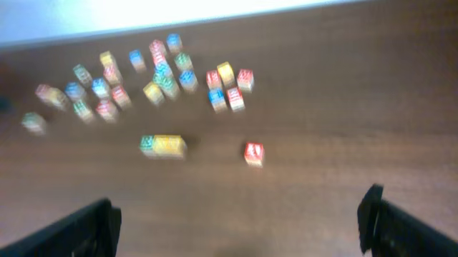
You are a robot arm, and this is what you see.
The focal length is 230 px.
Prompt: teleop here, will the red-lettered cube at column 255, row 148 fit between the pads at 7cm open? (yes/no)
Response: yes

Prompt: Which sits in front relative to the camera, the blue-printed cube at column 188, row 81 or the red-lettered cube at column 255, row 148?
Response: red-lettered cube

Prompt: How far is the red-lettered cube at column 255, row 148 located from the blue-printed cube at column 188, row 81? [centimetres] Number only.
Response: 24.9

